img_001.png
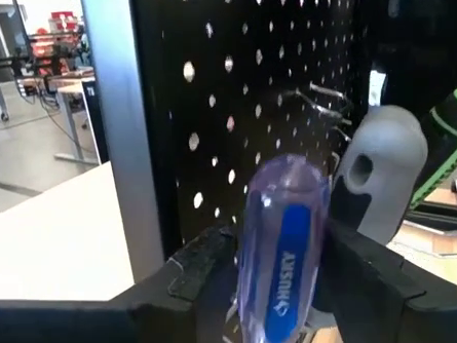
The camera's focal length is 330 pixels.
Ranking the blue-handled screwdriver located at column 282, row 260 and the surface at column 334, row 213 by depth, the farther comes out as the surface at column 334, row 213.
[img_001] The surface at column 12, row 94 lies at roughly 421.5 cm from the camera.
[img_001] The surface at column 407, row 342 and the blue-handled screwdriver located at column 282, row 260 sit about 4.6 cm from each other.
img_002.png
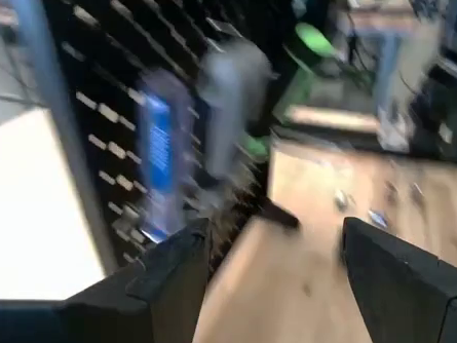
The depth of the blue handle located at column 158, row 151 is 17.3 cm.
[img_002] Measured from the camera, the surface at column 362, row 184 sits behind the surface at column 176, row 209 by 39.6 cm.
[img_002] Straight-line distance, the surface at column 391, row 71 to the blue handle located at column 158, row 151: 192.0 cm.
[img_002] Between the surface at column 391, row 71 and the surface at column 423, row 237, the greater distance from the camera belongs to the surface at column 391, row 71.
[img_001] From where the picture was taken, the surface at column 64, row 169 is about 294.5 cm away.
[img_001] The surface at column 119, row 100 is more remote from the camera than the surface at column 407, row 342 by 3.5 cm.
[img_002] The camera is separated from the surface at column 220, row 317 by 39.6 cm.
